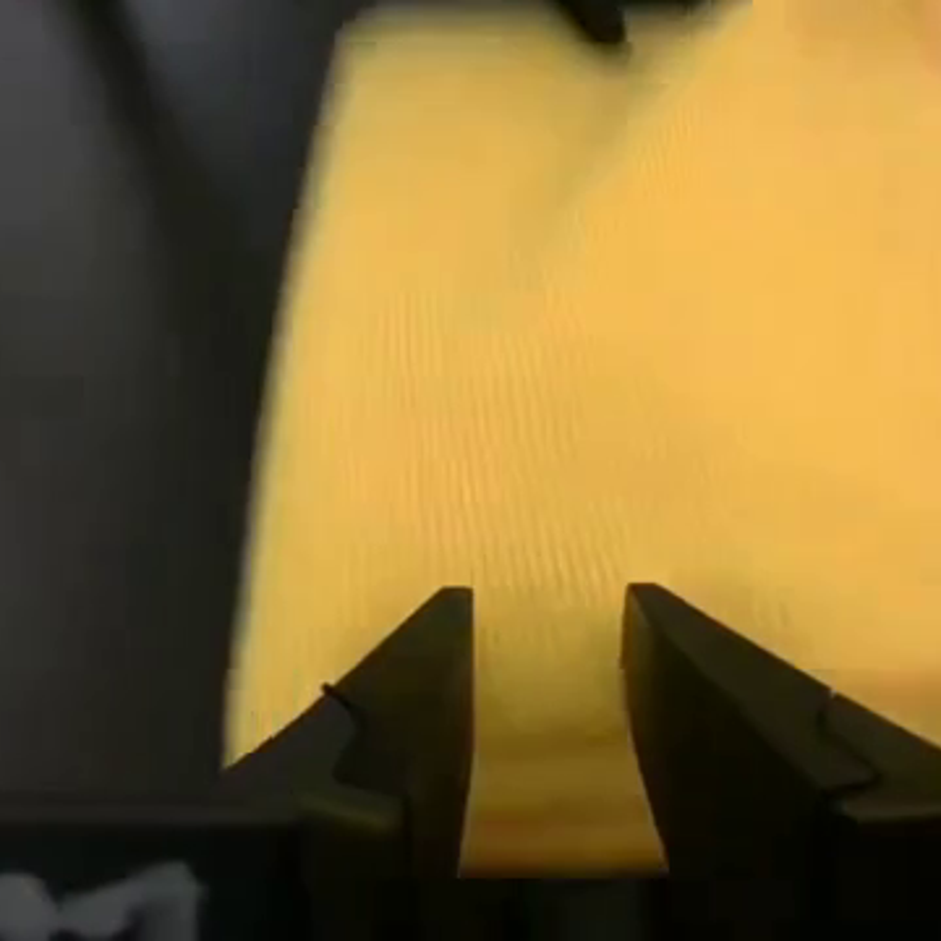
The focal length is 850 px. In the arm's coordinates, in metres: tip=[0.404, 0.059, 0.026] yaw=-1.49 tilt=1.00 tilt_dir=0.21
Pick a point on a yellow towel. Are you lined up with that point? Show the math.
Yellow towel: at (769, 335)
Going straight down, the gripper lands at: (563, 691)
Gap right in the image ≈ 0.044 m
Gap up in the image ≈ 0.067 m
Image right, in the arm's axes = (cos(yaw), sin(yaw)) = (cos(-1.49), sin(-1.49)) = (0.081, -0.997)
Image up, in the arm's axes = (-sin(yaw), cos(yaw)) = (0.997, 0.081)
Move = gap right × image right + gap up × image up = 0.044 × (0.081, -0.997) + 0.067 × (0.997, 0.081) = (0.070, -0.038) m
New position = tip + move = (0.404, 0.059) + (0.070, -0.038) = (0.474, 0.021) m
Distance to move = √(0.070² + (-0.038)²) = 0.080 m
Lined up (within 0.02 m)? 0.080 ≥ 0.02, so no
